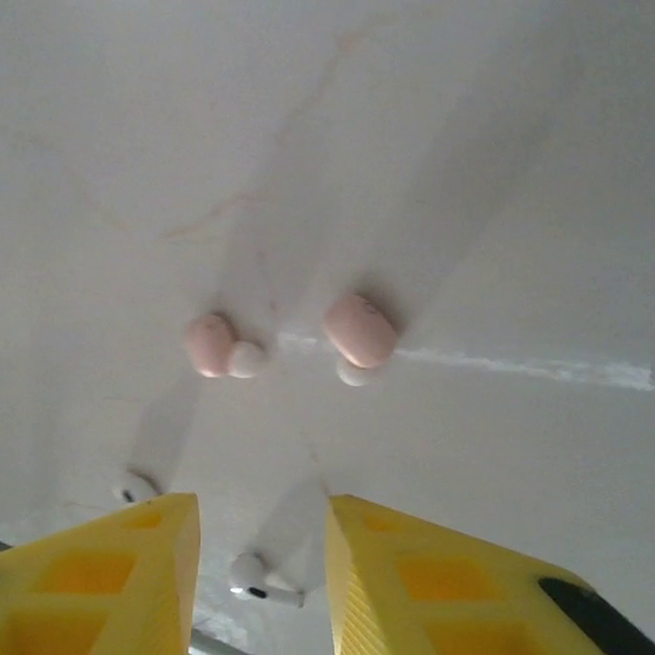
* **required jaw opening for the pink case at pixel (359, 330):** 2.1 centimeters
